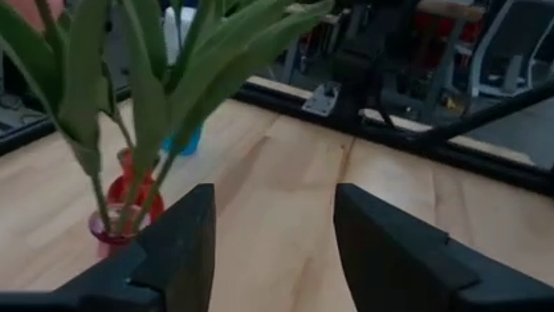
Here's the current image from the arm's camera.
What's the spatial distance between the spot at <472, 93> and the spot at <475, 73> (cm)? Return JSON.

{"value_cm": 13.2}

What's the spatial distance between the spot at <161, 244> and the spot at <325, 243> (cm)? Return JSON.

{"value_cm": 45.3}

What's the spatial distance between the spot at <456, 267> and the spot at <36, 221> (cm)? Return JSON.

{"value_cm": 45.8}

Estimate the depth separation of the spot at <475, 73> relative to the spot at <161, 244>. Give it in cm. Return JSON.

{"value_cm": 285.4}

Compare the depth of the spot at <456, 267> and the spot at <472, 93>; which is closer to the camera? Return JSON.

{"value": "spot at <456, 267>"}

Is the spot at <325, 243> less than 70 cm from the camera? Return JSON.

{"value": true}

Could you estimate how far the spot at <36, 221> is from the camera (cm)? Return JSON.

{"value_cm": 42.8}

